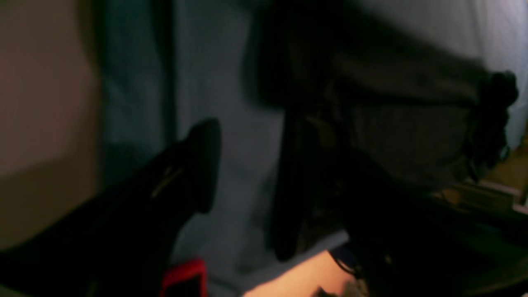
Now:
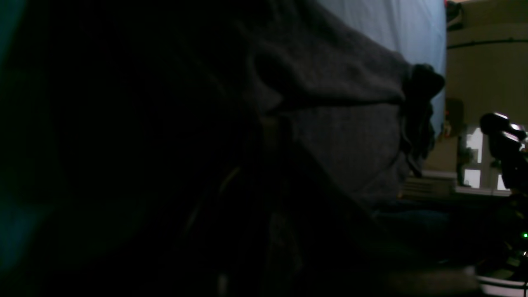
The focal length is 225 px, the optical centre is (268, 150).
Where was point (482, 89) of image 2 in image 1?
out of view
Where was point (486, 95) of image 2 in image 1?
out of view
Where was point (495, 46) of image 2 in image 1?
out of view
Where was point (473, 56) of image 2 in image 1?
out of view
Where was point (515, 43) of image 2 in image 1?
out of view
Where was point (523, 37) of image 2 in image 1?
out of view
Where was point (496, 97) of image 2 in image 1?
out of view
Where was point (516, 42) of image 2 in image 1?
out of view
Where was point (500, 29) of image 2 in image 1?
out of view
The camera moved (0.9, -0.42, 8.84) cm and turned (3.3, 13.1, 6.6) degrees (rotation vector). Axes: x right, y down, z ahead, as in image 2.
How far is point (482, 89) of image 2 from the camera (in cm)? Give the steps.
In image 1: out of view, so can't triangulate
Depth by eye ~ 117.0 cm
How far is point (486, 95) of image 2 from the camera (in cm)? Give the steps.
In image 1: out of view, so can't triangulate
Depth by eye ~ 116.2 cm
